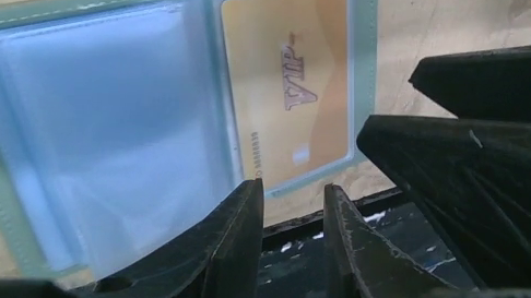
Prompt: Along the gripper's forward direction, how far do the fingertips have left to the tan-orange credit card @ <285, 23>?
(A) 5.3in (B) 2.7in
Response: B

